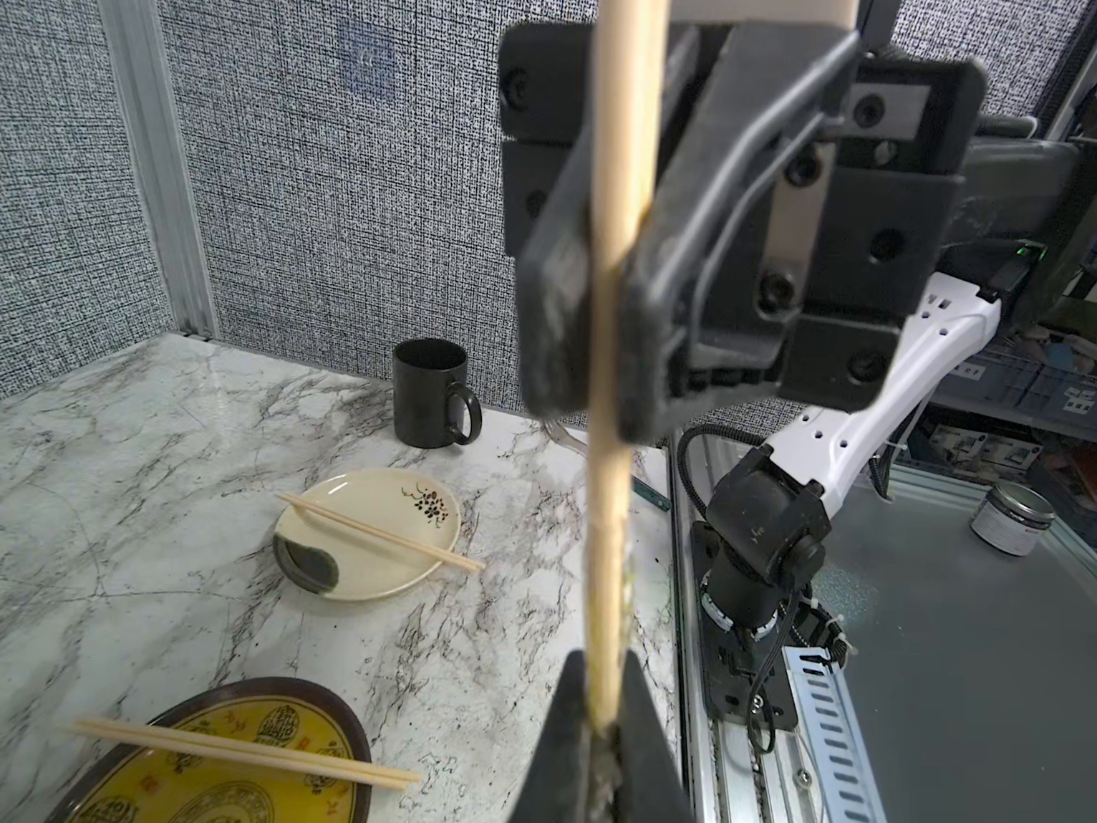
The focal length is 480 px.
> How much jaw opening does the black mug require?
3.4 inches
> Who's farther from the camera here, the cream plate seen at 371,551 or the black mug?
the black mug
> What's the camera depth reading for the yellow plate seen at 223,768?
10.7 inches
